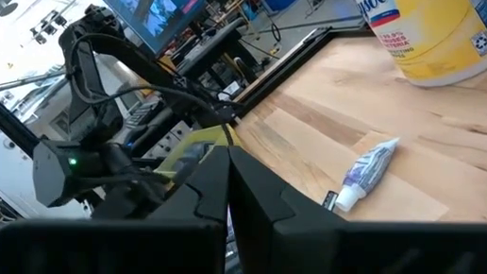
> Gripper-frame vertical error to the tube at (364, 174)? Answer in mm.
124 mm down.
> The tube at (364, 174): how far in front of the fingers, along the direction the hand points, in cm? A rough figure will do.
18 cm.
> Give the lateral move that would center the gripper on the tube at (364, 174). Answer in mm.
165 mm to the right.
